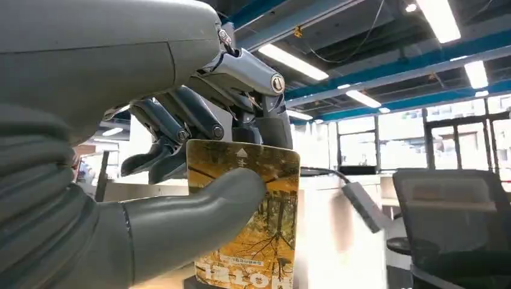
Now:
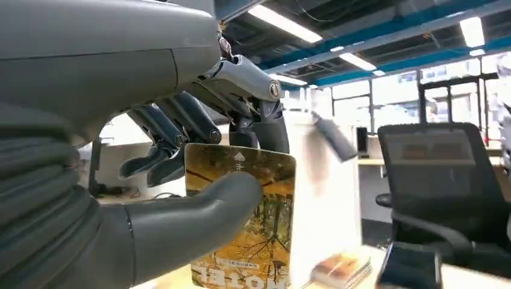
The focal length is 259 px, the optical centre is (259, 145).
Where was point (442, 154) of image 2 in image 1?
[458, 200]
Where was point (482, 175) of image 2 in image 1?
[505, 224]
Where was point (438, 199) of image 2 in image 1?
[457, 250]
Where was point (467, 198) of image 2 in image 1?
[489, 250]
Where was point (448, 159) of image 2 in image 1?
[464, 206]
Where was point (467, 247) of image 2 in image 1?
out of view
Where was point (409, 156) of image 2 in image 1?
[423, 202]
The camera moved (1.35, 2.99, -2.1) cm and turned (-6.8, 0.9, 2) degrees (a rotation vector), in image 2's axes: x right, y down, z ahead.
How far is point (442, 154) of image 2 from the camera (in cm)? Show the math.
Match in image 1: (458, 200)
Lens distortion: small
Without the rotation = (458, 200) rotated by (6.8, -0.9, -2) degrees = (450, 161)
Parallax in x = 450 - 442 = 8 px, too small to triangulate
Depth by eye ≈ 96.2 cm
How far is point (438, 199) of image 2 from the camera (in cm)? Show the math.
Match in image 1: (457, 250)
Lens distortion: small
Without the rotation = (457, 250) rotated by (6.8, -0.9, -2) degrees = (446, 208)
Parallax in y = 208 - 199 = 9 px, too small to triangulate
Depth by eye ≈ 90.9 cm
